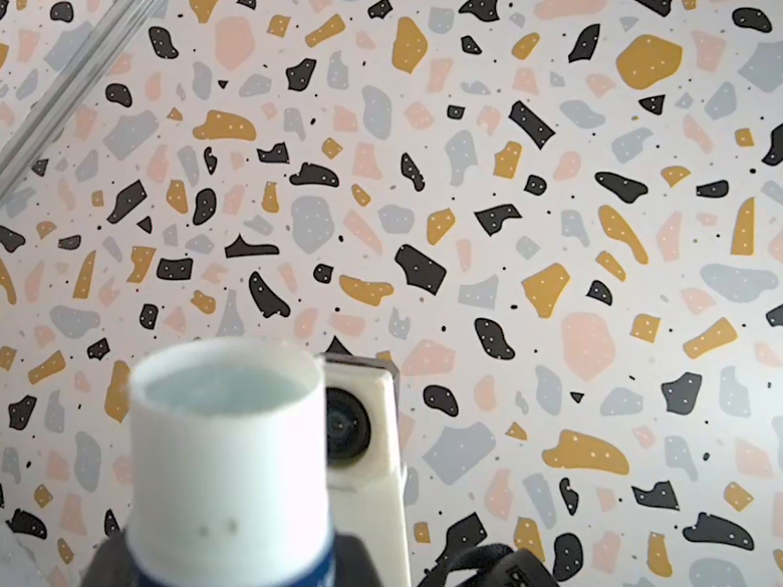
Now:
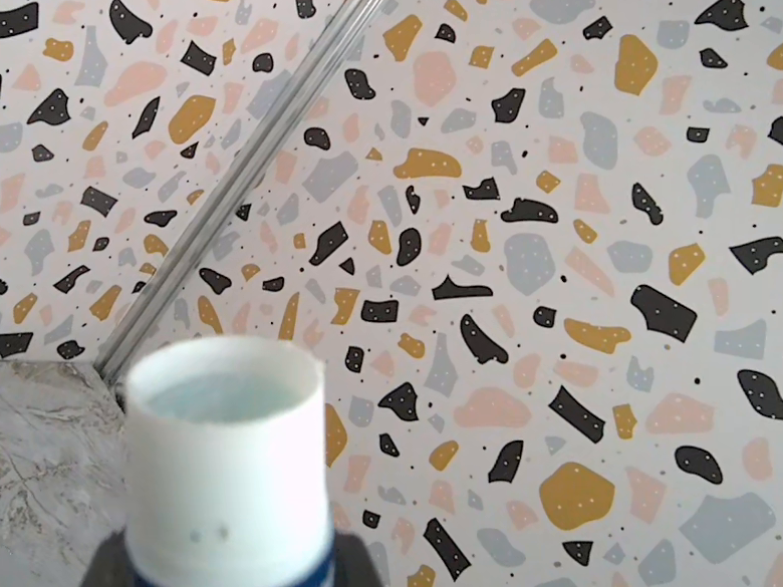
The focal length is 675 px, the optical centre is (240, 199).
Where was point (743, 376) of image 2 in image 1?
[478, 324]
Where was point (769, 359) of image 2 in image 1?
[498, 309]
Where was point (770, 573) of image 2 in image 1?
[489, 488]
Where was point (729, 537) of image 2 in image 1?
[460, 461]
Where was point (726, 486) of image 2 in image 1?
[460, 417]
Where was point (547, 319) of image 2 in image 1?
[325, 275]
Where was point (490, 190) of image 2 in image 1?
[281, 154]
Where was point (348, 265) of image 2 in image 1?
[146, 223]
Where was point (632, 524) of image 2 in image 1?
hidden
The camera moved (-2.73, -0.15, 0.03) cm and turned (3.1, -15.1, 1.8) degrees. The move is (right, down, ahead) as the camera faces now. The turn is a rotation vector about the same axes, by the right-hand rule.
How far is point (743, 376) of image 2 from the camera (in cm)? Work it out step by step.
Match in image 1: (478, 324)
Lens distortion: small, but non-square pixels can throw off triangulation
Depth ≈ 61.2 cm
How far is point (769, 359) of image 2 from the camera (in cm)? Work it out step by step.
Match in image 1: (498, 309)
Lens distortion: small, but non-square pixels can throw off triangulation
Depth ≈ 60.6 cm
